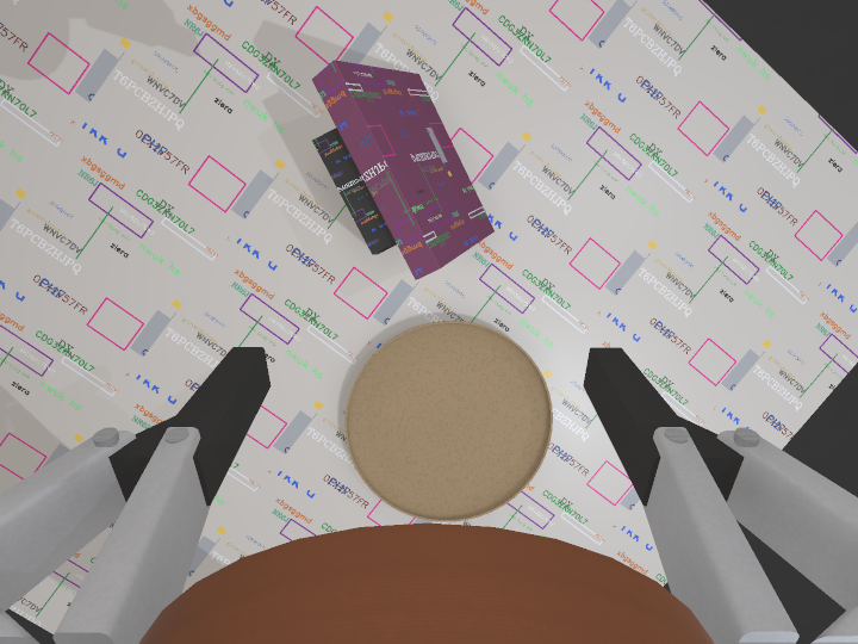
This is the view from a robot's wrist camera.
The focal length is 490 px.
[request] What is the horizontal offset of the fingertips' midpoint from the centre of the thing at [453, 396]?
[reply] ~163 millimeters.
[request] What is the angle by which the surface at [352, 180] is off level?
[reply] ~0°.
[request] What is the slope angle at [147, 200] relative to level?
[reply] ~0°.
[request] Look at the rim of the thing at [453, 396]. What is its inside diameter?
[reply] ~230 millimeters.
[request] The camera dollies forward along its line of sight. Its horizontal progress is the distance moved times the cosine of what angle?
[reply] ~81°.
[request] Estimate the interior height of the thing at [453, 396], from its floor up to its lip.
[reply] ~14 millimeters.
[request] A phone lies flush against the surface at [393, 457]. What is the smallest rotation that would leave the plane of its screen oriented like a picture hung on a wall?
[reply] ~90°.
